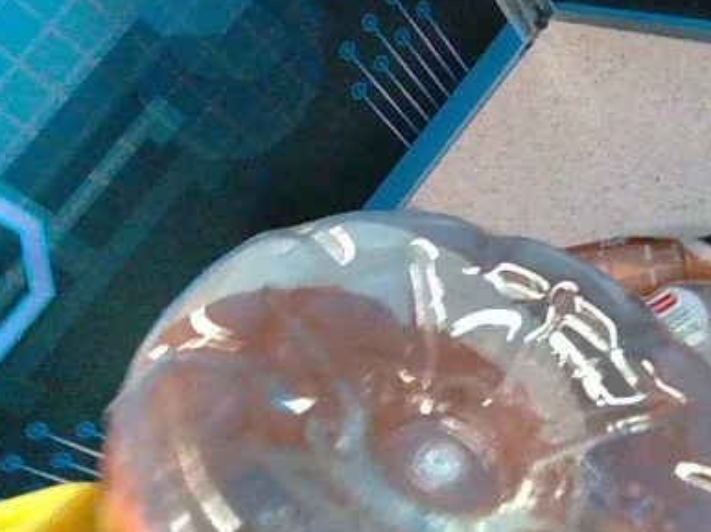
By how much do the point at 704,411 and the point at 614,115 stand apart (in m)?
0.594

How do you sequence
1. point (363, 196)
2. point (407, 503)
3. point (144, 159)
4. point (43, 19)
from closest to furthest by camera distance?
1. point (407, 503)
2. point (43, 19)
3. point (144, 159)
4. point (363, 196)

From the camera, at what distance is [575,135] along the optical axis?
64.0cm

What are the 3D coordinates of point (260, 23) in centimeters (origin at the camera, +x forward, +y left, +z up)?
(66.0, 8.5, 22.1)

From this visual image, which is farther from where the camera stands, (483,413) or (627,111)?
(627,111)

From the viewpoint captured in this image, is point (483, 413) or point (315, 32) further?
point (315, 32)

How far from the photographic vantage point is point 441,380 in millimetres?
84

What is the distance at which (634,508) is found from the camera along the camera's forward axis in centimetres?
7.4

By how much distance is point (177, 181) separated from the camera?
67.6cm

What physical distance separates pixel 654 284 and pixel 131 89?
0.450 m

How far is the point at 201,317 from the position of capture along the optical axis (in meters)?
0.090

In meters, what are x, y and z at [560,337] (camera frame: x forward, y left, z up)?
(0.088, -0.026, -0.009)

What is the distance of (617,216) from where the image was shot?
1.853ft

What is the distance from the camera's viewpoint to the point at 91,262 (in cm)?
66.3

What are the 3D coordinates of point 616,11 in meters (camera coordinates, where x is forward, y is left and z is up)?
(0.700, -0.263, 0.257)

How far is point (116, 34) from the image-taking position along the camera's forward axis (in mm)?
604

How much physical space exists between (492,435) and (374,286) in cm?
2.4

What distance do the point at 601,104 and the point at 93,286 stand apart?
19.30 inches

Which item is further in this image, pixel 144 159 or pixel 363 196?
pixel 363 196

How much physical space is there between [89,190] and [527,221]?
0.380 m

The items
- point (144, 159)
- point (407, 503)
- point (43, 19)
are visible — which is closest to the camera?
point (407, 503)

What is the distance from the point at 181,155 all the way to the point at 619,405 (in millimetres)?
626

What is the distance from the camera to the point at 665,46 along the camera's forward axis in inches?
24.69
